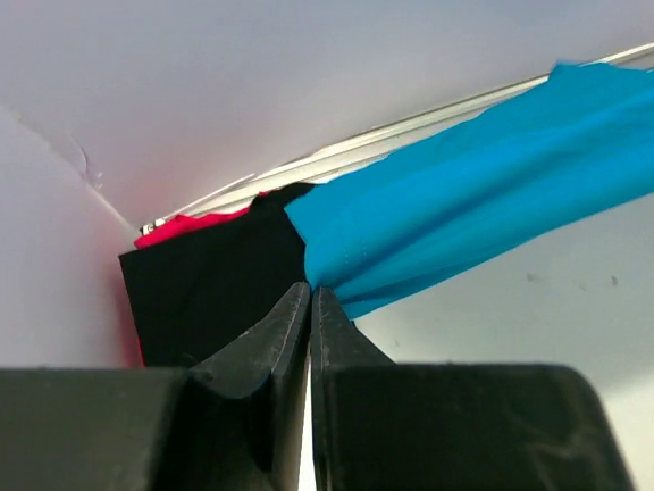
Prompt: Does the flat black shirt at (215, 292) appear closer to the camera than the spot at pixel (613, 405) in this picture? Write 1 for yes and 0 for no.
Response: 0

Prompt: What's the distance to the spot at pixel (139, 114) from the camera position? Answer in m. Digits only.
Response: 0.543

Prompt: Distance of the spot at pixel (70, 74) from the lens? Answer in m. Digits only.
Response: 0.474

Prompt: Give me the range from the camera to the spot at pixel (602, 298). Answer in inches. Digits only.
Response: 21.1

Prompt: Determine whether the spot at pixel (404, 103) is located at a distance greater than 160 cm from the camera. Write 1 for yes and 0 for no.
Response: 0

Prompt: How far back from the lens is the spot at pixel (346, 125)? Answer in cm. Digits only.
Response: 67.9

